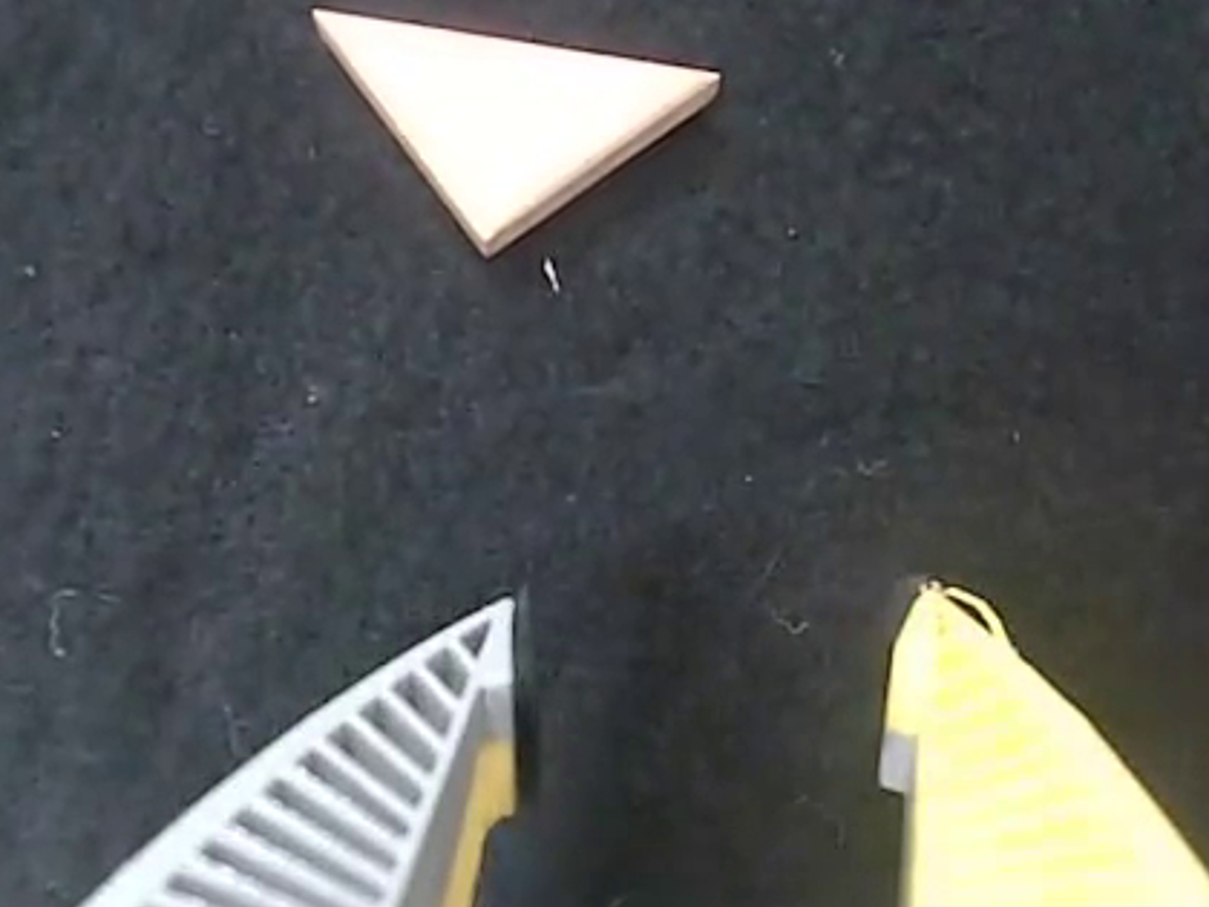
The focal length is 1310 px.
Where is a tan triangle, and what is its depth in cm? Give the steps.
Location: (513, 113)
Edges: (483, 254), (517, 40)
Apparent span = √((517 - 483)² + (254 - 40)²) = 217 px
True span ≈ 2.7 cm
Distance from the camera = focal length × true span / apparent span = 1310 × 2.7 / 217 = 16.3 cm
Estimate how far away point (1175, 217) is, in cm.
16.4
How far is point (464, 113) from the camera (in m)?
0.15
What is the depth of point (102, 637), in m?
0.15
